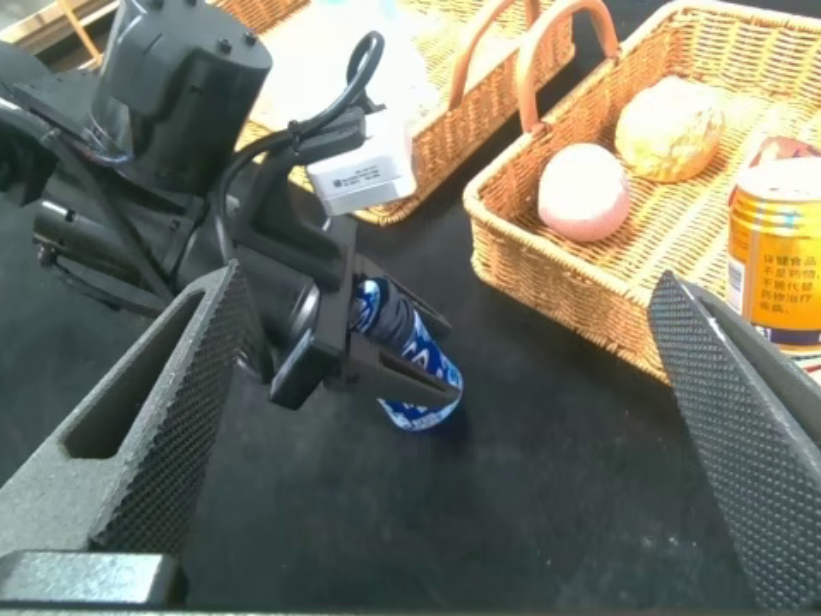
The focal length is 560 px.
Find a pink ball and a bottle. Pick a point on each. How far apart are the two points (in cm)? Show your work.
Pink ball: pixel (584, 180), depth ~ 38.5 cm
Bottle: pixel (385, 319), depth ~ 28.6 cm
Gap in the image plane ~ 16.4 cm
Depth gap = 38.5 - 28.6 = 9.9 cm
Straight-line distance = sqrt(gap in the image plane**2 + depth gap**2) = sqrt(16.4**2 + 9.9**2) = 19.2 cm
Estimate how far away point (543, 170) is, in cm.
42.8
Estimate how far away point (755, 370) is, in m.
0.094
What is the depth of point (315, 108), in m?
0.586
